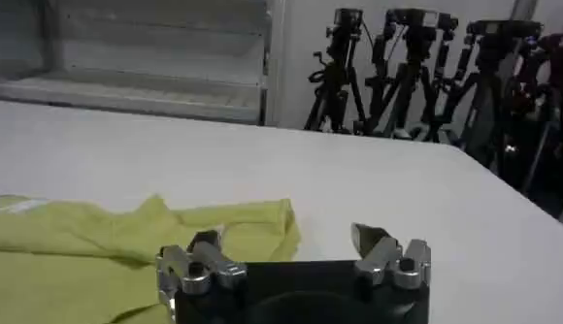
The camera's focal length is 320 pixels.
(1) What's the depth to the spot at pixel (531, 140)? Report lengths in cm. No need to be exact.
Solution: 117 centimetres from the camera.
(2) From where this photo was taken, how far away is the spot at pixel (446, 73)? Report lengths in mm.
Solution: Its depth is about 1346 millimetres.
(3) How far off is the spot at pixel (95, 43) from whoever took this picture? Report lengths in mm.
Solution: That's 1337 millimetres.
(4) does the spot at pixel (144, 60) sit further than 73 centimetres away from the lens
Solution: yes
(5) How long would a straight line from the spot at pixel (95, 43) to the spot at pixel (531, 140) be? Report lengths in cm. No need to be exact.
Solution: That's roughly 175 centimetres.
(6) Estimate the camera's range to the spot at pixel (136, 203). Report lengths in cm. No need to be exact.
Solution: The camera is 38 centimetres from the spot at pixel (136, 203).
